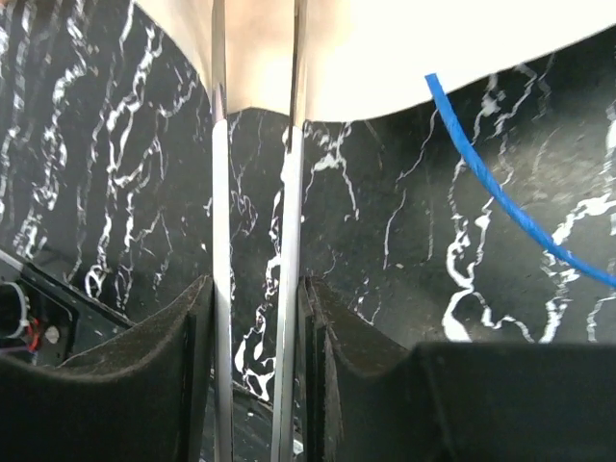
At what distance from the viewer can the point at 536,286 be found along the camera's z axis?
0.244 meters

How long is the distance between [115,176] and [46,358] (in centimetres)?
22.9

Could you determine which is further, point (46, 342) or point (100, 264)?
point (46, 342)

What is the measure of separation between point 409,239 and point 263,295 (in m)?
0.122

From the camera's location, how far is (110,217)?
1.357 feet

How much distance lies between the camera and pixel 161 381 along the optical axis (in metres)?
0.070

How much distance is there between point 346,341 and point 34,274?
51.0cm

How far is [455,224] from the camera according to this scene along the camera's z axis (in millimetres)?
265

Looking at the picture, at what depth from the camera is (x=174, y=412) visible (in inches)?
3.19

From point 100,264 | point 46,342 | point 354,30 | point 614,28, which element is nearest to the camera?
point 354,30

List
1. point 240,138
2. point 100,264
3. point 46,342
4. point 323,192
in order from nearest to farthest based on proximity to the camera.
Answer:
point 323,192
point 240,138
point 100,264
point 46,342

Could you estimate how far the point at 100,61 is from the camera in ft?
1.400

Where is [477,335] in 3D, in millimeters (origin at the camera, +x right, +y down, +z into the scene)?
(102, 63, 258)

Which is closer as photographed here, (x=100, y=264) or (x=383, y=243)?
(x=383, y=243)

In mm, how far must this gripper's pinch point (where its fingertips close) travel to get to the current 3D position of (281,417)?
45

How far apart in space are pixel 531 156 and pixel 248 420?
274 millimetres

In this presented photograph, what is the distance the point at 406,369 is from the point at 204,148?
0.344 m

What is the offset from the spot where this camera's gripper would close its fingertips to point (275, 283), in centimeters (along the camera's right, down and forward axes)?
(-0.8, 2.2, 17.5)

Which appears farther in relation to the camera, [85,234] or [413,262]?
[85,234]

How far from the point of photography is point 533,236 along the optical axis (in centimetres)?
24.6

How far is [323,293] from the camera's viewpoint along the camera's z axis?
0.397 feet

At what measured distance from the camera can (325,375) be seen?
0.274 ft

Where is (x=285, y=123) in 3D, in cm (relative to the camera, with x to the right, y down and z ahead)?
(-1.8, -8.2, 32.2)

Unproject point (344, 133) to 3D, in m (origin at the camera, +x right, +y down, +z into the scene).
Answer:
(0.025, -0.069, 0.300)

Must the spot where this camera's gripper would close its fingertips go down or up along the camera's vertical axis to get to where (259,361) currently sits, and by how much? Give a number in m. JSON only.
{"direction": "down", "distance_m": 0.085}

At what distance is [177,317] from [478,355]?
0.258 feet

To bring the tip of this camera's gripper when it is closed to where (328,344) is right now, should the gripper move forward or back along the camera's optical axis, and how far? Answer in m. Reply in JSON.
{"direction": "back", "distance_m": 0.063}
